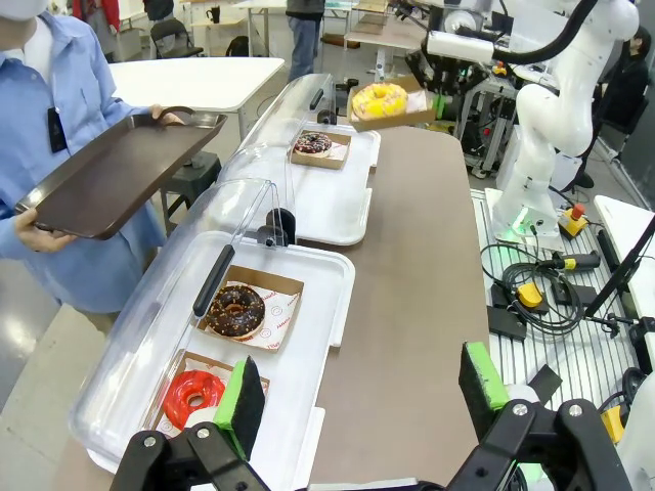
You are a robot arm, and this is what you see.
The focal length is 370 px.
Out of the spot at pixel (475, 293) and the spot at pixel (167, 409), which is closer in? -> the spot at pixel (167, 409)
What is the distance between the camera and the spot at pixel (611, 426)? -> 497mm
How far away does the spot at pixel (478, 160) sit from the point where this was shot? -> 2624mm
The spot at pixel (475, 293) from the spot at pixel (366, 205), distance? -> 276mm
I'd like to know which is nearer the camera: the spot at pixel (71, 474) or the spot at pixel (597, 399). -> the spot at pixel (71, 474)
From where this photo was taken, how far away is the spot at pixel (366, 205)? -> 743mm
